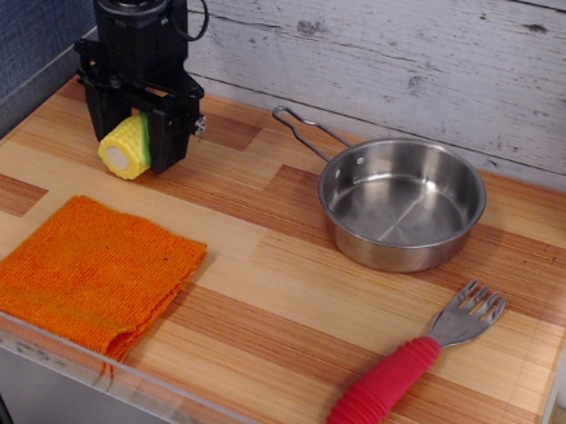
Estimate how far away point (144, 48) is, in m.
0.465
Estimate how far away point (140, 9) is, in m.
0.445
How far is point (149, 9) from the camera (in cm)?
44.7
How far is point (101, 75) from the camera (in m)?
0.505
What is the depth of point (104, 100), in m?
0.511
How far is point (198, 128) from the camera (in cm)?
48.3
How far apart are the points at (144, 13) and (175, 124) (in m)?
0.070
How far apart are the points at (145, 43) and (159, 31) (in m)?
0.013
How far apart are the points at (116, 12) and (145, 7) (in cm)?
1.6
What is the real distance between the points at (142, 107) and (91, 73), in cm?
4.3
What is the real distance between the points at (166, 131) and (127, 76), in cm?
4.0
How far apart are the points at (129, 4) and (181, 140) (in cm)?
9.7
